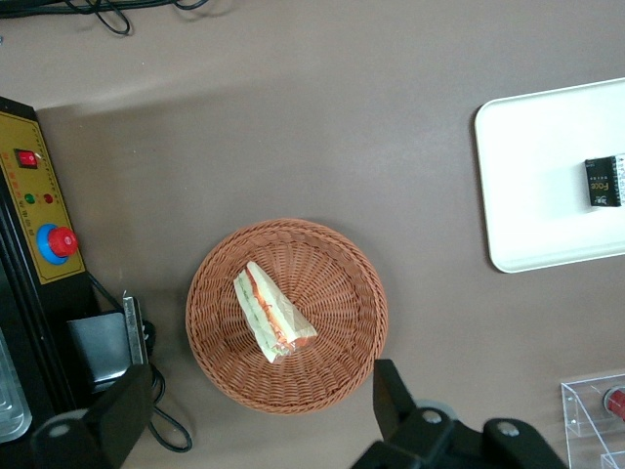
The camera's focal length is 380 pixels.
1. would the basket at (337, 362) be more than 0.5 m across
no
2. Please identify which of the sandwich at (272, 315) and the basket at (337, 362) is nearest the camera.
the sandwich
